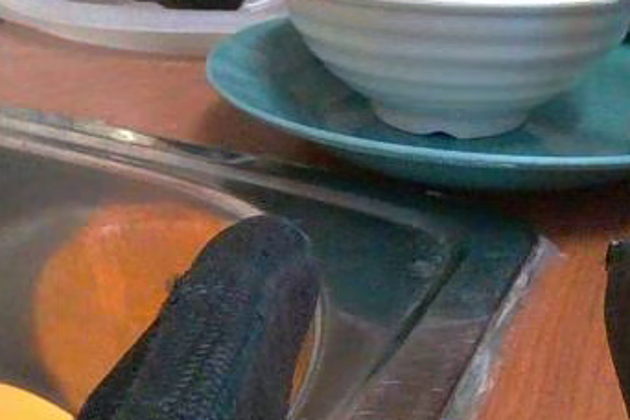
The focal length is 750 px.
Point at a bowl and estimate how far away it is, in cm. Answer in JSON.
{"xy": [459, 39], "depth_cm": 26.1}
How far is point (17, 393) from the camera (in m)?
0.362
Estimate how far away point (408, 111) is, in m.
0.307
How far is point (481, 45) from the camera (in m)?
0.263
